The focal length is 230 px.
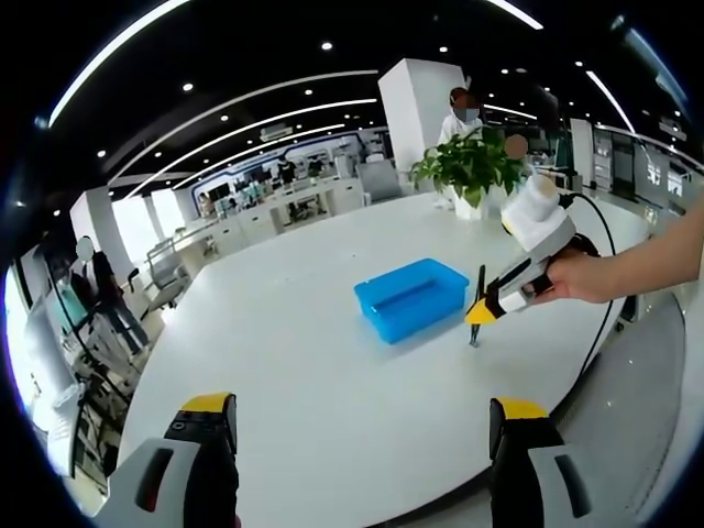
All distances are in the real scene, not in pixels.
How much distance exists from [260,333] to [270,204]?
2.455m

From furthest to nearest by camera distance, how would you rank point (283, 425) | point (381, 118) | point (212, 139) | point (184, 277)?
point (381, 118) > point (212, 139) > point (184, 277) > point (283, 425)

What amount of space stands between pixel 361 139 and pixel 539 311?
18.487 ft

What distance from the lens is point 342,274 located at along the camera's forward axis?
0.586 metres

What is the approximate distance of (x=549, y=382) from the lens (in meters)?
0.214

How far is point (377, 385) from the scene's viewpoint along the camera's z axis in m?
0.292

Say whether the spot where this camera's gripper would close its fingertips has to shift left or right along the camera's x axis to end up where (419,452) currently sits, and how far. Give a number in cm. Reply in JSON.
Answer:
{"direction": "right", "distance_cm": 5.6}

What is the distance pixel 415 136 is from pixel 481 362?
3476 millimetres

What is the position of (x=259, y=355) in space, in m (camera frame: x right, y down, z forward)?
(-0.195, 0.130, 0.384)

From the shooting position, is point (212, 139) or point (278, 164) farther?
point (278, 164)

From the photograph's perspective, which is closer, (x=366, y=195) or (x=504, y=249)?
(x=504, y=249)

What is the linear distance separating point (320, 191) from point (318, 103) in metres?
2.854

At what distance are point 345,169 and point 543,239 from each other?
3303 mm

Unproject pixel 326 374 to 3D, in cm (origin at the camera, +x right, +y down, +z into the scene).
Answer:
(-5.7, 13.3, 32.4)

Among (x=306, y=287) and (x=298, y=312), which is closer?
(x=298, y=312)

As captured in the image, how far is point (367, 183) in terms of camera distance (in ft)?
8.391

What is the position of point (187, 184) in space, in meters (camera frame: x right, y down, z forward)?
(-4.627, -2.645, 4.318)

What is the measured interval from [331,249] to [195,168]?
616.9cm

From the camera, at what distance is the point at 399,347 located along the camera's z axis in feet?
1.128

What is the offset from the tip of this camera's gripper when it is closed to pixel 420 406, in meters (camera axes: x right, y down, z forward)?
(0.065, 0.090, 0.135)

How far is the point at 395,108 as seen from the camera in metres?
2.879

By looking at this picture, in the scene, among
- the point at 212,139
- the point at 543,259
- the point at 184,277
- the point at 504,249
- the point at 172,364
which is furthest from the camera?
the point at 212,139

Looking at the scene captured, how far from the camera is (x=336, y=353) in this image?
359 mm

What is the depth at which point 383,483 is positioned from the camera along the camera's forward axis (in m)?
0.176

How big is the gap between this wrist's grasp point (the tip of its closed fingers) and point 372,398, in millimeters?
183

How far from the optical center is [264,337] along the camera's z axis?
1.401ft

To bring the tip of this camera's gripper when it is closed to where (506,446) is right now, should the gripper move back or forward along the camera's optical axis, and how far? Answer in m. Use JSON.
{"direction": "back", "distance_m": 0.058}
